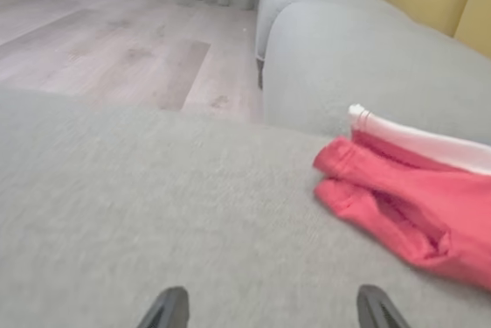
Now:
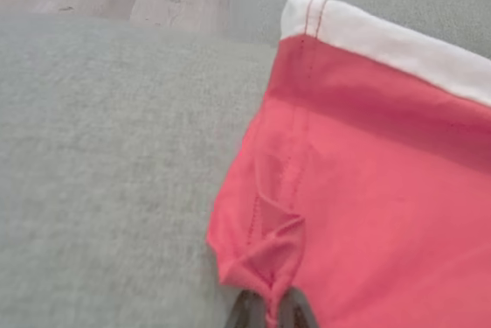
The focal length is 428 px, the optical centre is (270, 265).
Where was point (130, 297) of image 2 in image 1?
[265, 234]
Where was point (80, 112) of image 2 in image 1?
[218, 160]
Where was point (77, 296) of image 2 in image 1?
[241, 232]
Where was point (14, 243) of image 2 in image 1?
[205, 211]
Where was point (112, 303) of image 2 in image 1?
[258, 236]
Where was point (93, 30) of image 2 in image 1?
[209, 120]
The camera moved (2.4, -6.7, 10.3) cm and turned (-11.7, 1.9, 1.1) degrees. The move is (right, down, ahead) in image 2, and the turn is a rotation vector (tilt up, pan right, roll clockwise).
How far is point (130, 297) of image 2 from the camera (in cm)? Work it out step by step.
Same point in image 1: (265, 234)
Lens distortion: small
Without the rotation = (265, 234) rotated by (11.7, -1.9, -1.1) degrees = (249, 144)
Shift in y = 144 - 297 = -153 px
Pixels from centre = 144 - 265 = -121 px
Depth = (focal length * move down - pixels from centre * move ahead) / shift = (428 * (-6.7) - (-121) * 10.3) / (-153) = (-2867.6 - (-1246.3)) / (-153) = -1621.3 / (-153) = 10.6 cm
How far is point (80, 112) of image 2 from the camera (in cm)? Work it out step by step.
Same point in image 1: (218, 160)
Lens distortion: small
Without the rotation = (218, 160) rotated by (11.7, -1.9, -1.1) degrees = (196, 61)
Shift in x = 196 - 80 = 116 px
Pixels from centre = 196 - 270 = -74 px
Depth = (focal length * move right - pixels from centre * move ahead) / shift = (428 * 2.4 - (-74) * 10.3) / 116 = (1027.2 - (-762.2)) / 116 = 1789.4 / 116 = 15.4 cm
